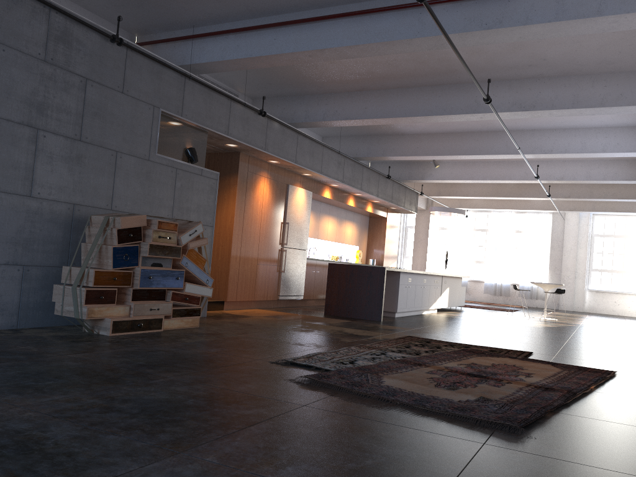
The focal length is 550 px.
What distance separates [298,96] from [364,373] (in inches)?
272

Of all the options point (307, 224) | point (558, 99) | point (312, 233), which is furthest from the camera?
point (312, 233)

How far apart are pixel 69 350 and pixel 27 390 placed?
1411mm

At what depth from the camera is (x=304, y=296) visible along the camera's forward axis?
460 inches

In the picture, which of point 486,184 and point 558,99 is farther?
point 486,184

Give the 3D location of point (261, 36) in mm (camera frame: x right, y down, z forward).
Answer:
(-1013, -2710, 6979)

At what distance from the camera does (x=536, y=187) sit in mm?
16482

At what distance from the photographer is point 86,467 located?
2.17 metres

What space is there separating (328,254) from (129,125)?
8154 mm

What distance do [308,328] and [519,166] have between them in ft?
28.2

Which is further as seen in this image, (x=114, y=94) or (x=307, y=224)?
(x=307, y=224)

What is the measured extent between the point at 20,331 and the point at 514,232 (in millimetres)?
19714

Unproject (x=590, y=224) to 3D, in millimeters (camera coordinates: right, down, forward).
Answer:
(9532, -996, 21063)

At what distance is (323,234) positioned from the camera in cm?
1349

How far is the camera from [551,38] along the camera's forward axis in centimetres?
692

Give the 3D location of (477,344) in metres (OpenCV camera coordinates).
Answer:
(1.84, 1.27, 7.44)

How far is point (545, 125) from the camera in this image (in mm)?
10700

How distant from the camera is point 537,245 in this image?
2163 cm

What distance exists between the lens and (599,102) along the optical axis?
787 cm

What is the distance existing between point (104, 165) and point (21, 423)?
4287mm

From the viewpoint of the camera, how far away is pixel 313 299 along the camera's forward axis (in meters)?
12.2

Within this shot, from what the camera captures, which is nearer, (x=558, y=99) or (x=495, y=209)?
(x=558, y=99)

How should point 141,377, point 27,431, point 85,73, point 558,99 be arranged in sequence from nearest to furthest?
point 27,431 < point 141,377 < point 85,73 < point 558,99
